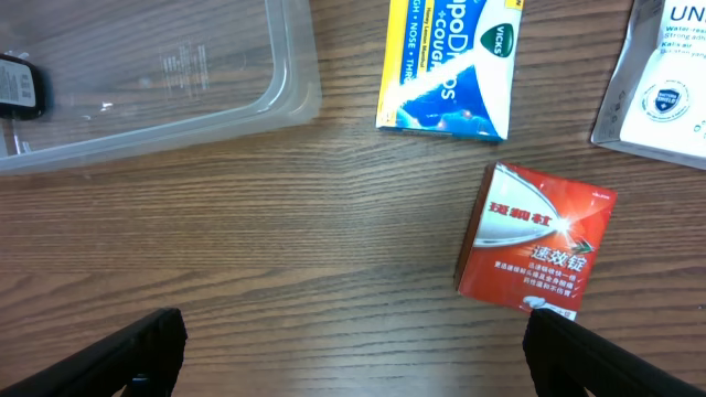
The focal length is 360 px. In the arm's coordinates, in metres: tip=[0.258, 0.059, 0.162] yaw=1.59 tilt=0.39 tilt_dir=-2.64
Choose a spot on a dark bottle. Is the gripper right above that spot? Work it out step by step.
Dark bottle: at (23, 89)
Where the gripper would land: (394, 225)
Error right in the image ≈ -0.310 m
Error up in the image ≈ 0.106 m
Image right, in the arm's axes = (cos(yaw), sin(yaw)) = (cos(1.59), sin(1.59)) = (-0.019, 1.000)
Image up, in the arm's axes = (-sin(yaw), cos(yaw)) = (-1.000, -0.019)
Move = error right × image right + error up × image up = -0.310 × (-0.019, 1.000) + 0.106 × (-1.000, -0.019) = (-0.100, -0.312) m
New position = tip + move = (0.258, 0.059) + (-0.100, -0.312) = (0.158, -0.253) m
Length of the move = √((-0.100)² + (-0.312)²) = 0.328 m
Lined up (within 0.02 m)? 0.328 ≥ 0.02, so no
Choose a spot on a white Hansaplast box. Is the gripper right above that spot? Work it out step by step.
White Hansaplast box: at (651, 122)
Where the gripper would land: (394, 225)
Error right in the image ≈ 0.140 m
Error up in the image ≈ 0.067 m
Image right, in the arm's axes = (cos(yaw), sin(yaw)) = (cos(1.59), sin(1.59)) = (-0.019, 1.000)
Image up, in the arm's axes = (-sin(yaw), cos(yaw)) = (-1.000, -0.019)
Move = error right × image right + error up × image up = 0.140 × (-0.019, 1.000) + 0.067 × (-1.000, -0.019) = (-0.070, 0.139) m
New position = tip + move = (0.258, 0.059) + (-0.070, 0.139) = (0.188, 0.198) m
Length of the move = √((-0.070)² + 0.139²) = 0.156 m
Lined up (within 0.02 m)? 0.156 ≥ 0.02, so no
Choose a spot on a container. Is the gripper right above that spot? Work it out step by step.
Container: at (174, 73)
Where the gripper would land: (394, 225)
Error right in the image ≈ -0.181 m
Error up in the image ≈ 0.118 m
Image right, in the arm's axes = (cos(yaw), sin(yaw)) = (cos(1.59), sin(1.59)) = (-0.019, 1.000)
Image up, in the arm's axes = (-sin(yaw), cos(yaw)) = (-1.000, -0.019)
Move = error right × image right + error up × image up = -0.181 × (-0.019, 1.000) + 0.118 × (-1.000, -0.019) = (-0.115, -0.183) m
New position = tip + move = (0.258, 0.059) + (-0.115, -0.183) = (0.143, -0.124) m
Length of the move = √((-0.115)² + (-0.183)²) = 0.216 m
Lined up (within 0.02 m)? 0.216 ≥ 0.02, so no
